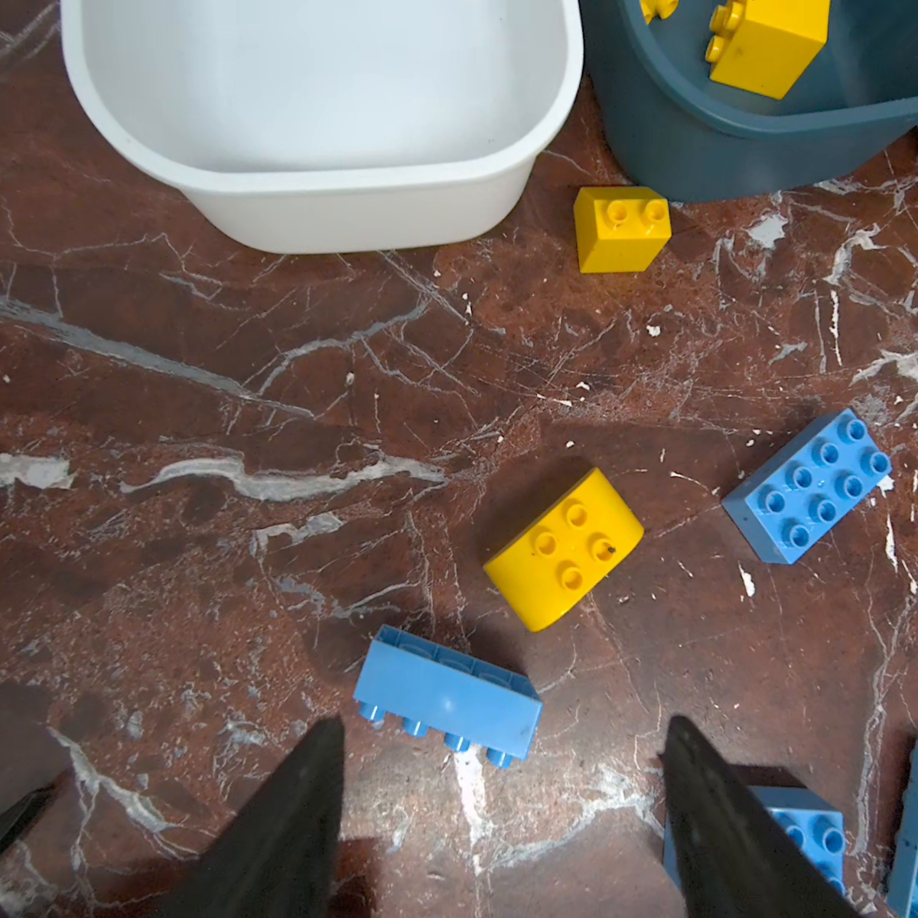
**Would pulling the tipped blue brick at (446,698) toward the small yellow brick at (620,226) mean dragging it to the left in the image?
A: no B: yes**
A: no

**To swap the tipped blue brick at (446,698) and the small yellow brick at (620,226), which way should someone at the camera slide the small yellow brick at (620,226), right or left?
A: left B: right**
A: left

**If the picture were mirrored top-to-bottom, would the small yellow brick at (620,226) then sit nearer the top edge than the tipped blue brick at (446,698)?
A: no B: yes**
A: no

